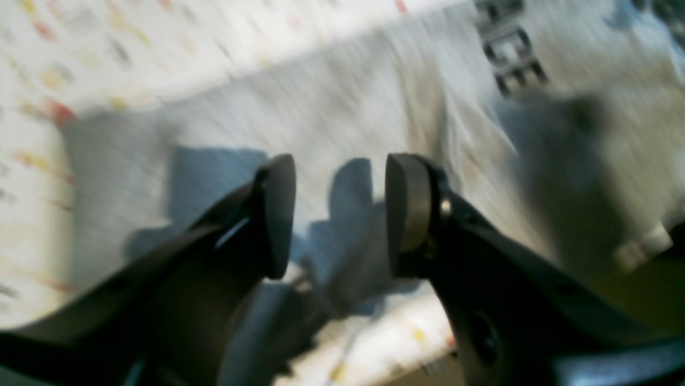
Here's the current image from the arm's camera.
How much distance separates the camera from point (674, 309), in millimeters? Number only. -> 185
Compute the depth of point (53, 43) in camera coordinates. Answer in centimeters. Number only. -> 16.6
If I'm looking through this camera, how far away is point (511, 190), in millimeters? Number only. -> 180
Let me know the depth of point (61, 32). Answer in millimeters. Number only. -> 167
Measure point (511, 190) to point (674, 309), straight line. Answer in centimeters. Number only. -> 13.6
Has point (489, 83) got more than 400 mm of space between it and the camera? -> No.
